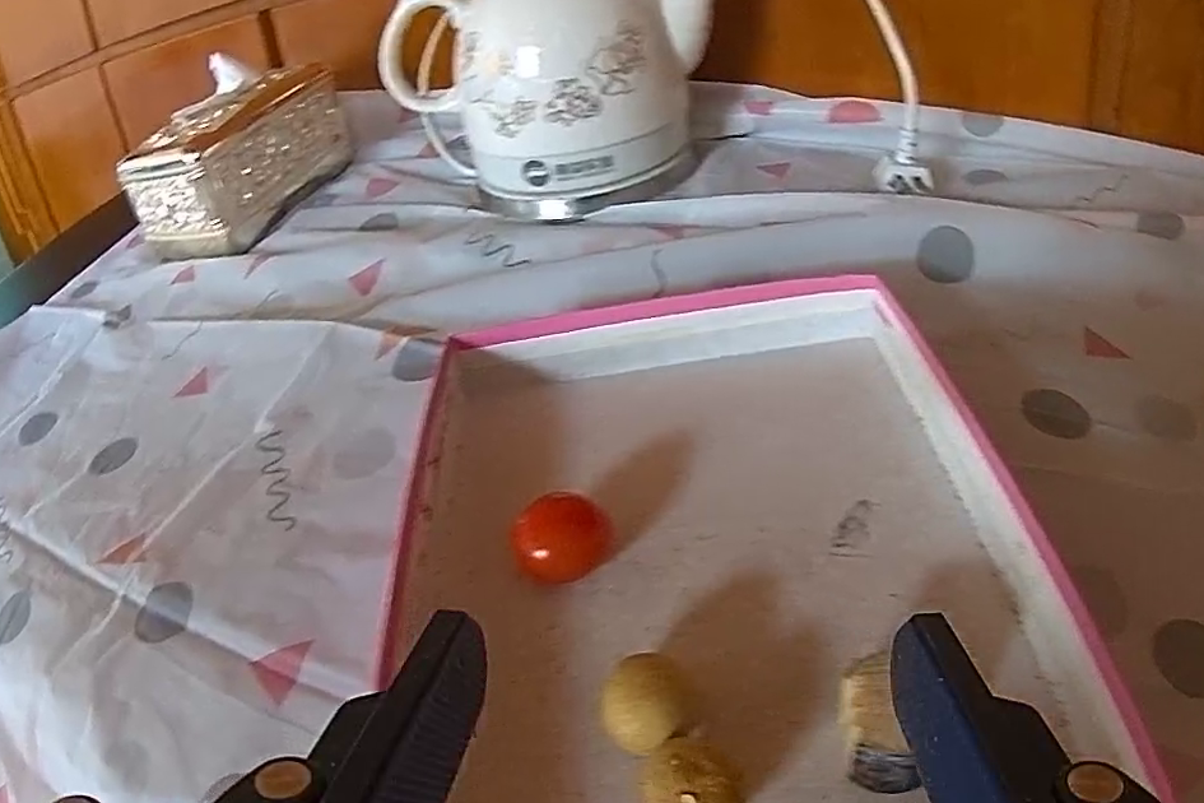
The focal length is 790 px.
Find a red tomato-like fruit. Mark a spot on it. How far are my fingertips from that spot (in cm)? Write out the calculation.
Where the fingertips would meet: at (683, 619), depth: about 13.1 cm
Red tomato-like fruit: at (561, 532), depth: about 23.6 cm
Forward = object depth - fingertip depth = 23.6 - 13.1 = 10.5 cm
Right of the fingertips: about -3.8 cm
Down from the fingertips: about 0.1 cm
Straight-line distance = sqrt(forward^2 + right^2 + down^2) = sqrt(10.5^2 + (-3.8)^2 + 0.1^2) = 11.2 cm
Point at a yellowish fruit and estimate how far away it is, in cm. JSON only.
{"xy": [688, 779], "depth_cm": 16.7}
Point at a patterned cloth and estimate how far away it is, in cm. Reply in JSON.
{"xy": [129, 515], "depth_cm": 29.2}
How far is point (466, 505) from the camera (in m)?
0.278
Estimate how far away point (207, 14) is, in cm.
65.5
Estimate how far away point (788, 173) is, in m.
0.487
